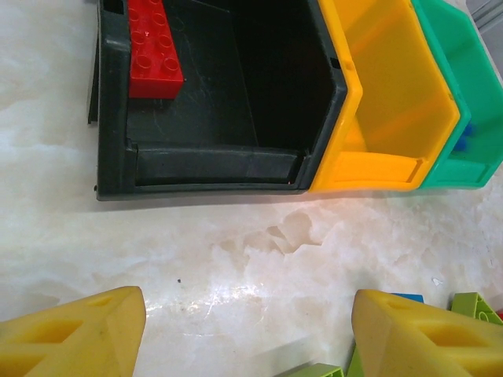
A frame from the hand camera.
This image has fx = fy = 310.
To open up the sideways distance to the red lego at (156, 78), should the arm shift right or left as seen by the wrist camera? right
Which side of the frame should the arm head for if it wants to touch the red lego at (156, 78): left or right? left
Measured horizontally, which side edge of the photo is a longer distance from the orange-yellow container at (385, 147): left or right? left
